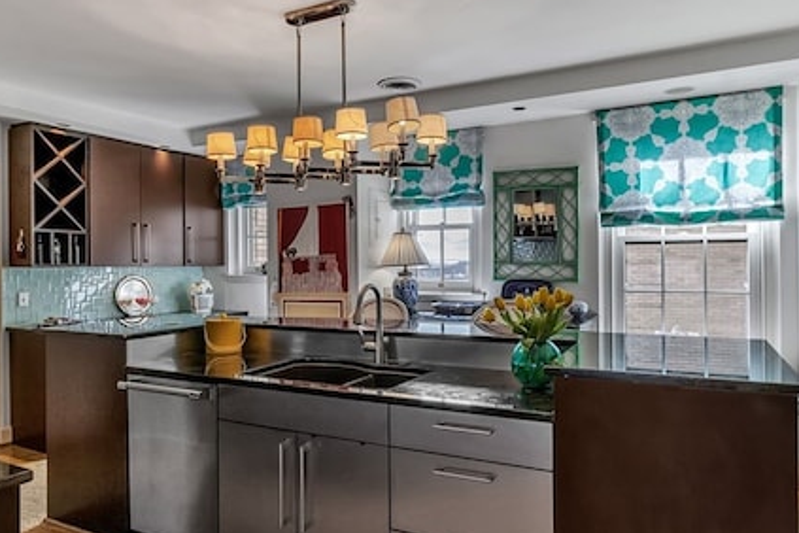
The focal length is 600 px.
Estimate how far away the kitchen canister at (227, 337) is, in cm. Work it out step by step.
Opposite edges: (203, 335), (246, 335)
True size ≈ 21.5 cm
Size in pixels = 246 - 203 = 43 px
Depth = focal length × true size / size in pixels = 600 × 21.5 / 43 = 300.0 cm
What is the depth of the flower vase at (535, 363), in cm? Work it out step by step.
Opposite edges: (510, 355), (561, 355)
True size ≈ 18.5 cm
Size in pixels = 561 - 510 = 51 px
Depth = focal length × true size / size in pixels = 600 × 18.5 / 51 = 217.6 cm
